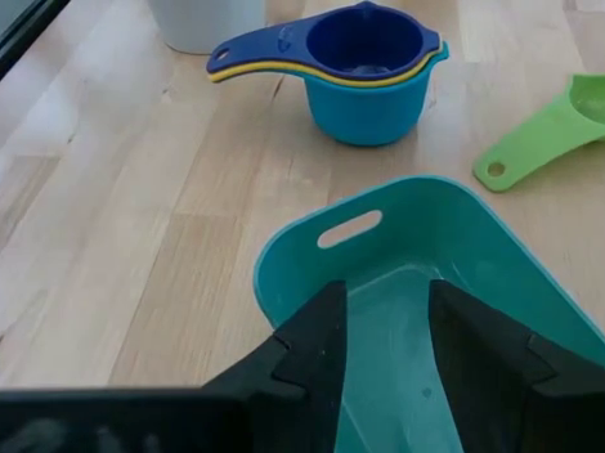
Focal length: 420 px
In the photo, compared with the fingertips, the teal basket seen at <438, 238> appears higher.
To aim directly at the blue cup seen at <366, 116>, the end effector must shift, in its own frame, up.
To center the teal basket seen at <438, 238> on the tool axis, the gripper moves 30 mm right and 22 mm down.
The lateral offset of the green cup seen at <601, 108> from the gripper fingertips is 154 mm right.
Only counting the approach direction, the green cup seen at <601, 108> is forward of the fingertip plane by 195 mm.
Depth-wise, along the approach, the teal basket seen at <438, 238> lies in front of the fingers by 101 mm.
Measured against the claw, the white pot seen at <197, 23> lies left.
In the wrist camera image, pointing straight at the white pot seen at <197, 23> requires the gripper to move up.
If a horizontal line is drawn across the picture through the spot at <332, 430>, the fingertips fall above it.
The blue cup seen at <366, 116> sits 163 mm from the gripper's fingertips.
